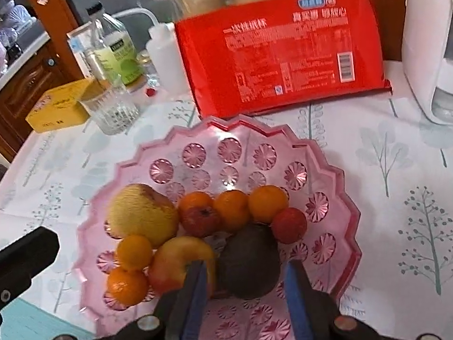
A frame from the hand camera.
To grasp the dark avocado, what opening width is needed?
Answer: The dark avocado: about 2.2in.
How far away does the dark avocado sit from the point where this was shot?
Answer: The dark avocado sits about 9.5in away.
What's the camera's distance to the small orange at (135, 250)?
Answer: The small orange at (135, 250) sits about 9.5in away.
